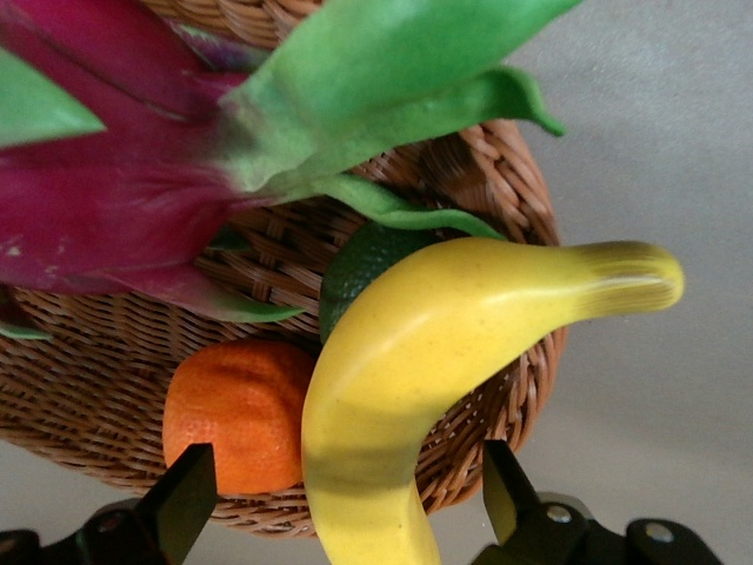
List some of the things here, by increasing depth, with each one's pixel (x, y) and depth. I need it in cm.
1. yellow banana: [438, 324], 10.7 cm
2. pink dragon fruit: [175, 145], 11.9 cm
3. brown wicker basket: [88, 399], 23.8 cm

